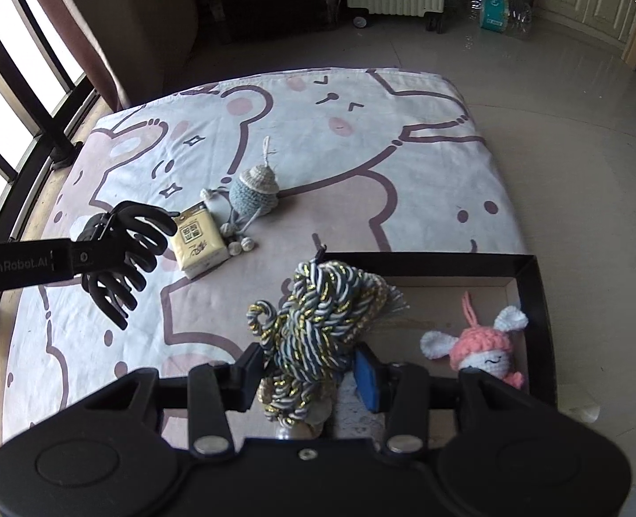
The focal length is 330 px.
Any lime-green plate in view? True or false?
false
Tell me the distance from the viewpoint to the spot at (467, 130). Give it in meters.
I'd estimate 0.428 m.
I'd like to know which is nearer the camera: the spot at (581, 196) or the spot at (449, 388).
The spot at (449, 388), by the look of it.
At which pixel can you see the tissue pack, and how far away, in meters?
(197, 240), 0.340 m
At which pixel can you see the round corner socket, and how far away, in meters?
I can't tell, because I don't see any round corner socket.
